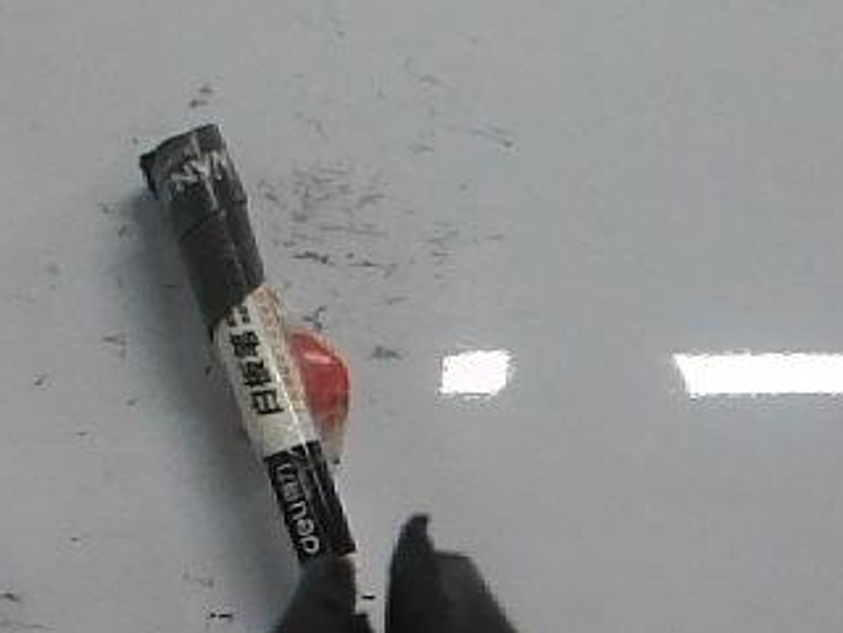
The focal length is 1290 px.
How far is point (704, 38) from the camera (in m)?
0.338
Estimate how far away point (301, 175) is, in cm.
33.2
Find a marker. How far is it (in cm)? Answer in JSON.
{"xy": [190, 175], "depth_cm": 30.3}
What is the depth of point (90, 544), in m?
0.323
